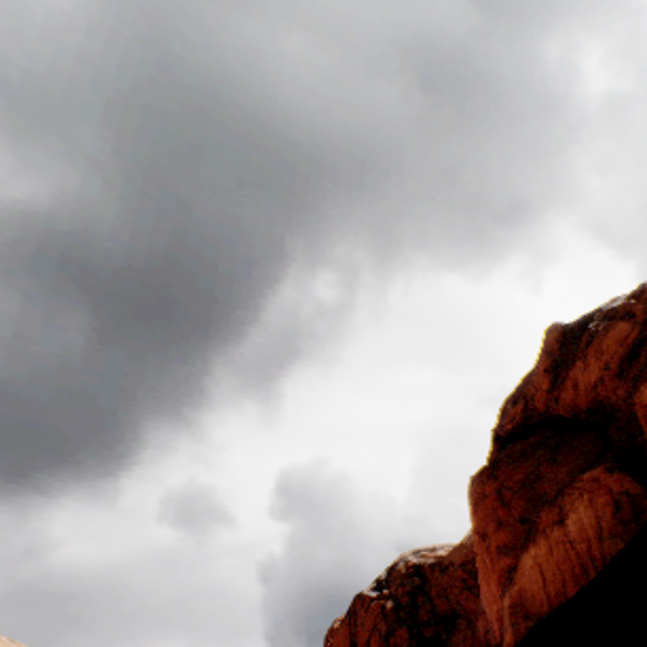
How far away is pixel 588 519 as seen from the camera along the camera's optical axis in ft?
61.2

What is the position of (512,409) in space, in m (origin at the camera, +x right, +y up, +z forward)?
(6.87, -3.27, 23.96)

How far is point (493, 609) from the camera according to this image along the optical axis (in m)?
22.0

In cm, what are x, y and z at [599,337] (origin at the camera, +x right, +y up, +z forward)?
(873, -61, 2119)

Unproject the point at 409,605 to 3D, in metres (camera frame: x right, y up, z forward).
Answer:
(5.14, -16.97, 37.84)

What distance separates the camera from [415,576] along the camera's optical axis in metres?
39.9

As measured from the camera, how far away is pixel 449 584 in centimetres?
3737

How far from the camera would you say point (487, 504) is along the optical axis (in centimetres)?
2205

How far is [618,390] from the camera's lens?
2042 centimetres

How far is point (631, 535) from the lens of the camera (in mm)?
17937

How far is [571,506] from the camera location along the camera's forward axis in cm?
1917

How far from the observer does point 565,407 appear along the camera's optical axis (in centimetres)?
2201
